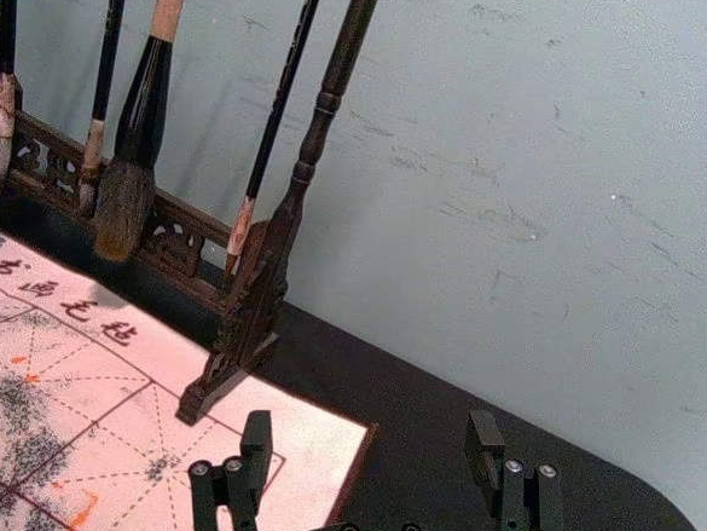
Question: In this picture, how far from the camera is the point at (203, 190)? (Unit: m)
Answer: It's about 0.447 m away.

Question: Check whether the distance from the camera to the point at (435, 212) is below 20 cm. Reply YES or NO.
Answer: NO.

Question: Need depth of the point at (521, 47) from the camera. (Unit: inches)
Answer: About 13.6 in from the camera.

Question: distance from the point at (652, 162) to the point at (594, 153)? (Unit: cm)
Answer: Estimated: 4.0 cm.

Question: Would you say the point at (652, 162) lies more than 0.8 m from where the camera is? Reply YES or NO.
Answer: NO.

